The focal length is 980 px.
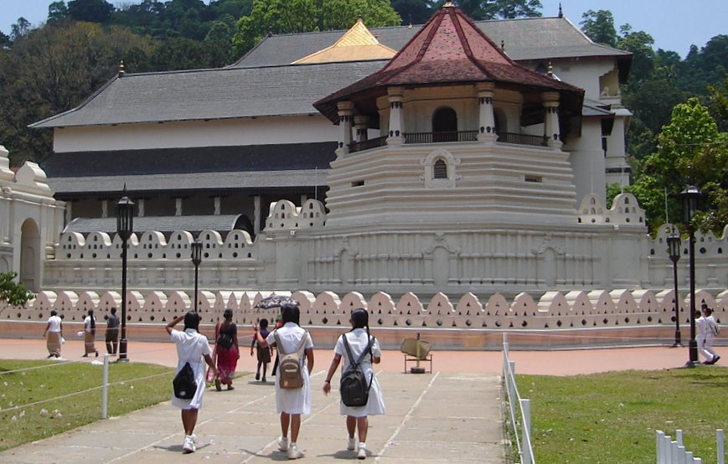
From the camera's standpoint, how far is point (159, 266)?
129 feet

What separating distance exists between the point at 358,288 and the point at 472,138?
6.97 metres

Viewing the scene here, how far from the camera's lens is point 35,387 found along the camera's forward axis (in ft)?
60.3

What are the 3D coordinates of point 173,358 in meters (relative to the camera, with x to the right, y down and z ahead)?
(-4.90, 3.27, 25.22)

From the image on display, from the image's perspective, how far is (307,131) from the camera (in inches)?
2055

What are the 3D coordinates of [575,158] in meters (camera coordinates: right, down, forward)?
(10.89, -3.77, 50.31)

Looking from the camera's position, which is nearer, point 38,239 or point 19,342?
point 19,342

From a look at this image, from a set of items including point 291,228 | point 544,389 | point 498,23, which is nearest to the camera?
point 544,389

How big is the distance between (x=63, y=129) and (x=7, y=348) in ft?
94.3

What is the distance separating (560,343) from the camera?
2855cm

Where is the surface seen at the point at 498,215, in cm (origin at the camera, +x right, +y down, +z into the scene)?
(480, -58, 3484)

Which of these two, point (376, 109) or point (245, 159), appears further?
point (245, 159)

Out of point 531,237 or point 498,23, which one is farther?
point 498,23

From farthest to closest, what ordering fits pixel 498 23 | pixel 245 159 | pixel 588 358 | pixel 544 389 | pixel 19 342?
pixel 498 23, pixel 245 159, pixel 19 342, pixel 588 358, pixel 544 389

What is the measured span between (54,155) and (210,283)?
22.0 metres

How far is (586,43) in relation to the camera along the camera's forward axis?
63.1 m

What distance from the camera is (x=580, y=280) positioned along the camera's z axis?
3519cm

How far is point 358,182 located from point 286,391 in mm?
26499

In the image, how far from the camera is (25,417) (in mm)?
14492

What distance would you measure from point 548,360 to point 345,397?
49.2ft

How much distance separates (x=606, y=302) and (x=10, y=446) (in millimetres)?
21193

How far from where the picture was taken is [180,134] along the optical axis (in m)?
54.2

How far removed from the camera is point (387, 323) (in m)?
29.3
